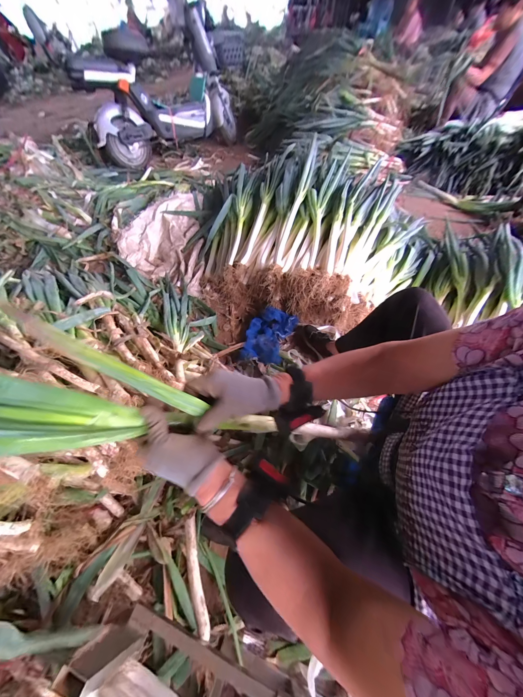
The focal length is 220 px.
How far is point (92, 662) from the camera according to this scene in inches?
11.83

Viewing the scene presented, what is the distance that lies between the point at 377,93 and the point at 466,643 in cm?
277.1

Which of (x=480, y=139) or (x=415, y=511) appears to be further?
(x=480, y=139)

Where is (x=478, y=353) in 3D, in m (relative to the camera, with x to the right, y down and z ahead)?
(0.217, 0.005, 0.223)

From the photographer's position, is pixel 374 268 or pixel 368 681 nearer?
pixel 368 681

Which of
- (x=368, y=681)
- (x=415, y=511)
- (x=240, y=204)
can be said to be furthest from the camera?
(x=240, y=204)

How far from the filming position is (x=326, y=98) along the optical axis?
1590 millimetres

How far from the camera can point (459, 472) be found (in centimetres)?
18.7

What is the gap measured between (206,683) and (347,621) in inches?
16.97

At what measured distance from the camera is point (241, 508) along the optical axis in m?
0.255

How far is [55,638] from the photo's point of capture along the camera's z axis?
28.3 cm

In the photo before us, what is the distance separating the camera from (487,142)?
4.854 feet

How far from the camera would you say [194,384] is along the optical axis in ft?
0.999

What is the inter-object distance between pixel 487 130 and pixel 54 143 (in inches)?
117.00

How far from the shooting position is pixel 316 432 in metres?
0.464

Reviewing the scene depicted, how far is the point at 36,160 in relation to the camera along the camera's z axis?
4.399 feet

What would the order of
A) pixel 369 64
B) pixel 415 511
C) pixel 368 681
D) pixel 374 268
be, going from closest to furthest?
pixel 368 681 → pixel 415 511 → pixel 374 268 → pixel 369 64

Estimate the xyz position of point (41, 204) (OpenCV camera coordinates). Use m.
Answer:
(-1.180, -0.774, 1.198)

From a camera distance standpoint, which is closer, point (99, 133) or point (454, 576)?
point (454, 576)

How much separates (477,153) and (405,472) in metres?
2.328

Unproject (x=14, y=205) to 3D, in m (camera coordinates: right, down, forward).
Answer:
(-1.266, -0.733, 1.145)

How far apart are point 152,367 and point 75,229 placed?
1170mm

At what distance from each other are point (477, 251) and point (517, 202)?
33.78 inches
